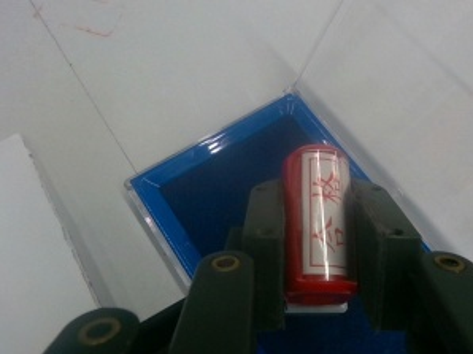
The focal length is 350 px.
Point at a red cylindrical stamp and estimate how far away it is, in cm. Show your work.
Pixel: (316, 178)
Endpoints: (317, 145), (321, 303)
Size in pixels = sqrt((321 - 317)^2 + (303 - 145)^2) = 158 px
Real size: about 4.4 cm
Depth = focal length * real size / size in pixels = 350 * 4.4 / 158 = 9.7 cm
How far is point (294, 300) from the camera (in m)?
0.092
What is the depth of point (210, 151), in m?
0.143
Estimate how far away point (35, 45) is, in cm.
17.5
